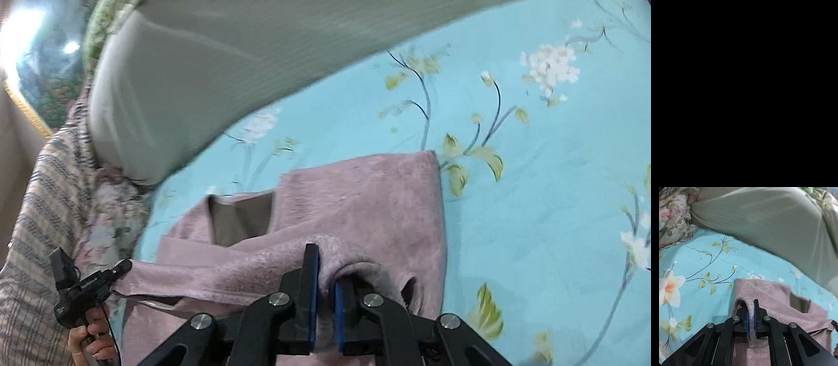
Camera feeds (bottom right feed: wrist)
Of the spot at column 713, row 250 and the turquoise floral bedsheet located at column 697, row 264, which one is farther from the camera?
spot at column 713, row 250

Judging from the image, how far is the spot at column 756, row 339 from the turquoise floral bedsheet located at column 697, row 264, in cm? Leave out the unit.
22.4

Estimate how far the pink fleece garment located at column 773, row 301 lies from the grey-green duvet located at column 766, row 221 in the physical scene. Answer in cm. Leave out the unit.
27.7

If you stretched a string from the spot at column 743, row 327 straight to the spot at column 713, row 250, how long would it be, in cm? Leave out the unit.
24.9

